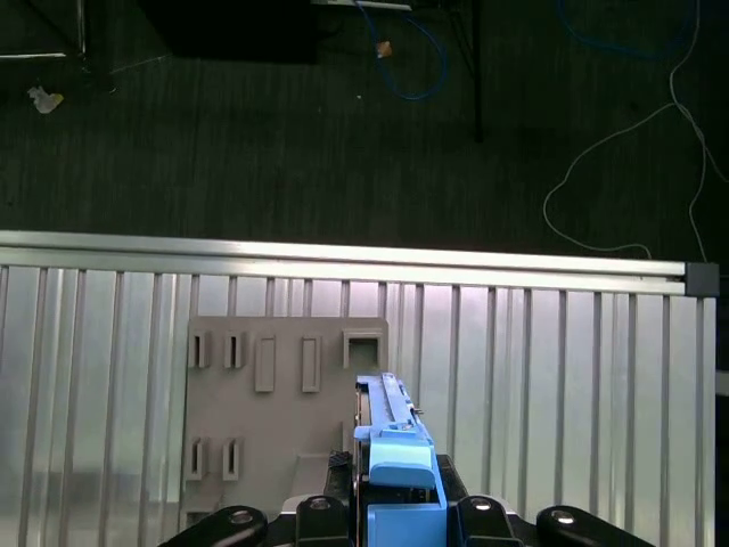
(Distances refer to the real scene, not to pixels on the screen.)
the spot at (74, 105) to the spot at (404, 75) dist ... 3.2 ft
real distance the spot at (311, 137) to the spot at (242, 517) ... 4.3 ft
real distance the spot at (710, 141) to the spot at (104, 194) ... 6.1 ft
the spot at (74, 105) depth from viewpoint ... 4.2 ft
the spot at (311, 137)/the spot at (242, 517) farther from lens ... the spot at (311, 137)
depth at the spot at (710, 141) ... 4.6 ft
